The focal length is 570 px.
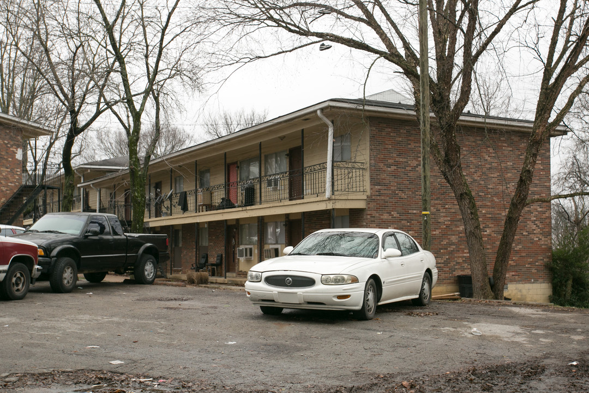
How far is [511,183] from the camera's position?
1991 centimetres

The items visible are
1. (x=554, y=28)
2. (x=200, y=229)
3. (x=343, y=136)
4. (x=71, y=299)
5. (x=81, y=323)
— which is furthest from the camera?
(x=200, y=229)

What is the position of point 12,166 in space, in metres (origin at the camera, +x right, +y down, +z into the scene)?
(-11.90, -1.26, 24.28)

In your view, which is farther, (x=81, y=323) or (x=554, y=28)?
(x=554, y=28)

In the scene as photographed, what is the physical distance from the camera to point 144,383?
512cm

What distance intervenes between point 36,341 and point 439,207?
46.1ft

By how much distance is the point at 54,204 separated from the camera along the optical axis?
4181cm

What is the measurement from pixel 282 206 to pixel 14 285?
934 centimetres

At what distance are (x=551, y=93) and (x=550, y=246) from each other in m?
7.64

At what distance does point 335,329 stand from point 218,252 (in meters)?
17.9

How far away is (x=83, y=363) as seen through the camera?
19.1 feet

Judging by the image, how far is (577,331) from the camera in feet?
26.9

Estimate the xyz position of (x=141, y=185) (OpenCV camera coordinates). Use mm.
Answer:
(-5590, -409, 21000)

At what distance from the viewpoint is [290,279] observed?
348 inches

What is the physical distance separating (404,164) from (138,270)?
8575mm

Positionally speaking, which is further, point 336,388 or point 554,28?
point 554,28

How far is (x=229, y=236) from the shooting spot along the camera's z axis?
82.8 ft

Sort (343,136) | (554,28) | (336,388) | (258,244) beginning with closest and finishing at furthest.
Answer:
(336,388)
(554,28)
(343,136)
(258,244)

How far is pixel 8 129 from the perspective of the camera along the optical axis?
24141 millimetres

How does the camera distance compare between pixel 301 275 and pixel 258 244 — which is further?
pixel 258 244

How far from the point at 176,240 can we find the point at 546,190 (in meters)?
17.4

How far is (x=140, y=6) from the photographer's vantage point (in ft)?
67.5

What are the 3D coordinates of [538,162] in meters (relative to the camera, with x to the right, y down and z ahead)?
(8.64, -1.21, 20.39)
